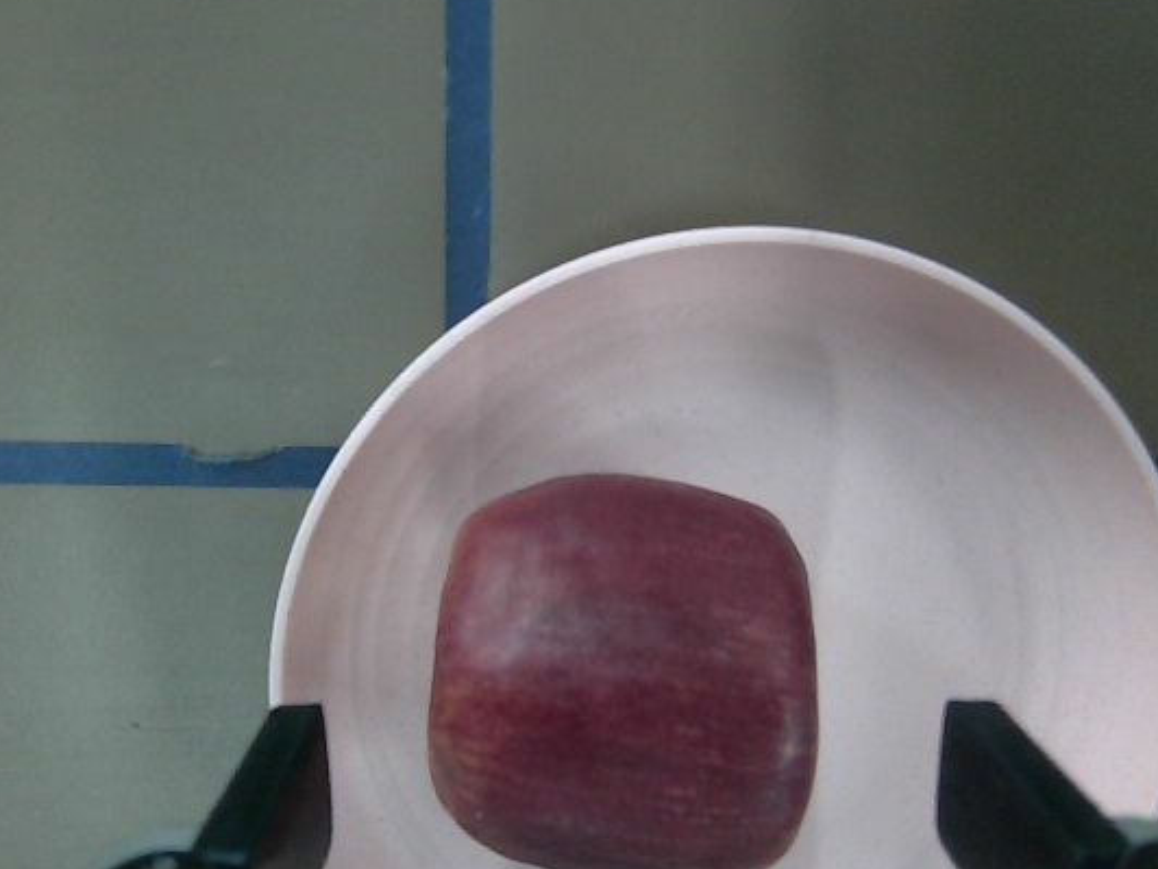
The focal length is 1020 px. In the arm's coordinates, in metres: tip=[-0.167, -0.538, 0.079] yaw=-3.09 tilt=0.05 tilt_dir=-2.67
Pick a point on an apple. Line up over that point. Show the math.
Apple: pixel (623, 695)
Going straight down, the gripper lands at: (629, 728)
Offset right in the picture ≈ -0.001 m
Offset up in the picture ≈ 0.005 m
Picture right, in the arm's axes = (cos(yaw), sin(yaw)) = (cos(-3.09), sin(-3.09)) = (-0.999, -0.052)
Picture up, in the arm's axes = (-sin(yaw), cos(yaw)) = (0.052, -0.999)
Move = offset right × picture right + offset up × picture up = -0.001 × (-0.999, -0.052) + 0.005 × (0.052, -0.999) = (0.001, -0.005) m
Target = tip + move = (-0.167, -0.538) + (0.001, -0.005) = (-0.166, -0.543) m
Distance to move = √(0.001² + (-0.005)²) = 0.005 m
Lined up before moving (within 0.02 m)? 0.005 < 0.02, so yes
